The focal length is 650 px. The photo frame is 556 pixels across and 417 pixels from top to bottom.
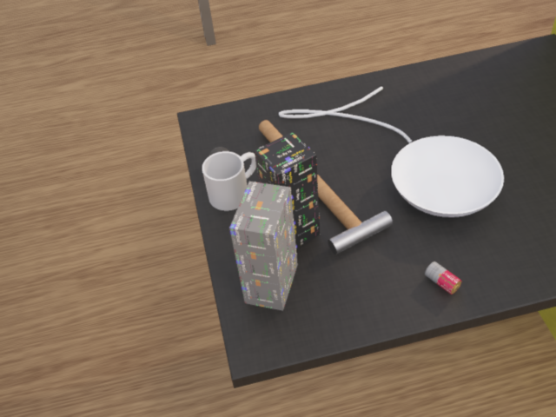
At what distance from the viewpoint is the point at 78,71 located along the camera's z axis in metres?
2.708

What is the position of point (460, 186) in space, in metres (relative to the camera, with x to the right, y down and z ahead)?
(0.318, -0.039, 1.132)

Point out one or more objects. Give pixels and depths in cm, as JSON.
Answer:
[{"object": "mug", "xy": [229, 188], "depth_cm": 110.1}, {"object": "battery", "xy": [443, 277], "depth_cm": 98.3}, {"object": "box", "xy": [265, 244], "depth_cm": 87.9}, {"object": "hammer", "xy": [340, 209], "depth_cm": 109.0}]

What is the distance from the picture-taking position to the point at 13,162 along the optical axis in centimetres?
236.2

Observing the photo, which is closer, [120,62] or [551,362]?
[551,362]

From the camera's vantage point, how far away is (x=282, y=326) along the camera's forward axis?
976 mm

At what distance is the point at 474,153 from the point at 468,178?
4.6cm

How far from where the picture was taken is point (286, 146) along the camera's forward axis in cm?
96.7

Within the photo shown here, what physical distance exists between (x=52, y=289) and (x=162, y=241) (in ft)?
1.168

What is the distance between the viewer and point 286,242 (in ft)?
3.091

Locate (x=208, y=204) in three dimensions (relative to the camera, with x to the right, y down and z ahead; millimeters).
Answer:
(-123, -7, 1154)

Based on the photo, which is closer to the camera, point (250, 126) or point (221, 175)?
point (221, 175)

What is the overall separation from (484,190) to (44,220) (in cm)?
154.1

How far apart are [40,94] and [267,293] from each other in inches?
78.47

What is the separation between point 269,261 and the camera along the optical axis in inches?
35.68

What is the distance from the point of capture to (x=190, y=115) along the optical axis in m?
1.323

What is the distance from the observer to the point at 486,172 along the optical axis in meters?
1.124

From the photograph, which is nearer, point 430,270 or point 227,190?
point 430,270
